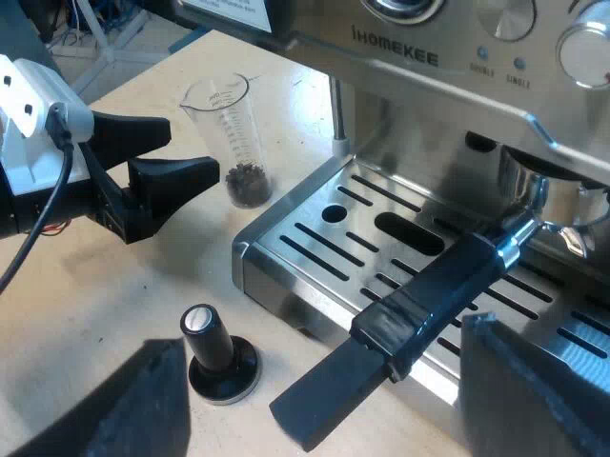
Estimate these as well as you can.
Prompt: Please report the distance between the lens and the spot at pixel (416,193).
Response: Close to 43.1cm.

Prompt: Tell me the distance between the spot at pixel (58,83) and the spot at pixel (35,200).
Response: They're about 7.9cm apart.

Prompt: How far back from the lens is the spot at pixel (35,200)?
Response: It's roughly 38.5cm from the lens.

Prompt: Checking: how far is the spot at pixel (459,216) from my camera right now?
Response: 40.9cm from the camera.

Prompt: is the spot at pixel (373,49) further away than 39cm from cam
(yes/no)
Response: no

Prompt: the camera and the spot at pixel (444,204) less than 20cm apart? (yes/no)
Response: no

